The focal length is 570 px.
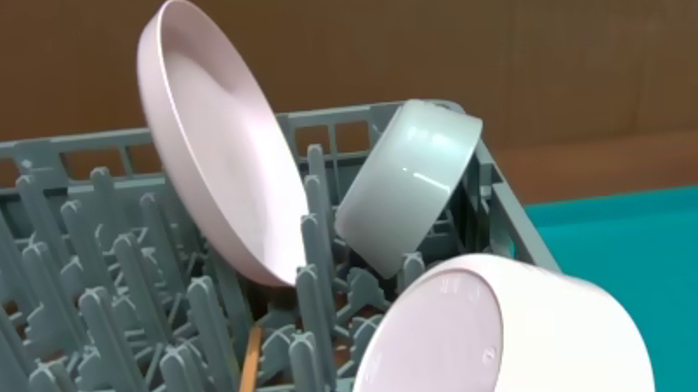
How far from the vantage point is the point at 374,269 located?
0.372 m

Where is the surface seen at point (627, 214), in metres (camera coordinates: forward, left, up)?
(0.446, -0.228, -0.015)

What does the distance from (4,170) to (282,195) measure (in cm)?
25.4

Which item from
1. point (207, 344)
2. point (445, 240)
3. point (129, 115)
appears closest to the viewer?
point (207, 344)

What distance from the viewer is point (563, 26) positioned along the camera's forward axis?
0.561 metres

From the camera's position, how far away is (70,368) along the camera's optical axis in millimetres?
341

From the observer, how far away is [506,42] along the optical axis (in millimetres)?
567

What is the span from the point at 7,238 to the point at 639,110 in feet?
1.969

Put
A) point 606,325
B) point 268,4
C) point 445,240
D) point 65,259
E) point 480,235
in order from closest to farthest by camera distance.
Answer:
point 606,325, point 480,235, point 445,240, point 65,259, point 268,4

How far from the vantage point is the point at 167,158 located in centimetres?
26.8

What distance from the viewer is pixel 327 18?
557mm

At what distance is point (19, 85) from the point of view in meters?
0.590

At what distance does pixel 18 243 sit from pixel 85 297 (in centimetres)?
25.8

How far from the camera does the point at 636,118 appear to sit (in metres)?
0.606

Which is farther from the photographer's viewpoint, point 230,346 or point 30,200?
point 30,200

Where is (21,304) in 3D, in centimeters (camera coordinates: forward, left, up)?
(40.1, 22.6, -7.6)

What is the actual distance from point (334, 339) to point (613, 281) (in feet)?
0.645

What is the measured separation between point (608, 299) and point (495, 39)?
426 mm

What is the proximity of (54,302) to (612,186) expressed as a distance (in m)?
0.448

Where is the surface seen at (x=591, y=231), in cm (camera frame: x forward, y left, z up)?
(43.4, -19.3, -2.8)

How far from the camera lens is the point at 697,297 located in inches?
13.78

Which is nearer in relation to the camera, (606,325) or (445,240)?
(606,325)

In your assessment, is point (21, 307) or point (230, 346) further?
point (21, 307)
